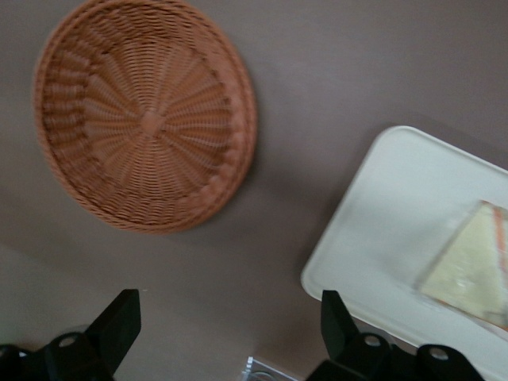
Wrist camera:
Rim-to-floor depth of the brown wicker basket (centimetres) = 4.2
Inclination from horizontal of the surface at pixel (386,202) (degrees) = 1
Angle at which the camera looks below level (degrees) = 73
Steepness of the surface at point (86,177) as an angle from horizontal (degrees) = 60
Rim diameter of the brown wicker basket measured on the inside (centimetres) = 27.5
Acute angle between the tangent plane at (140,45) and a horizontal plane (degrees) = 2
